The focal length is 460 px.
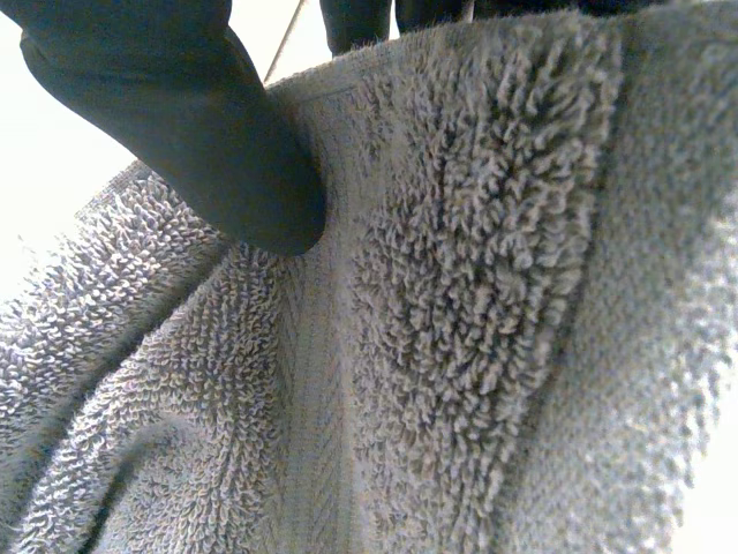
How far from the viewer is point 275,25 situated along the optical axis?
2.981 ft
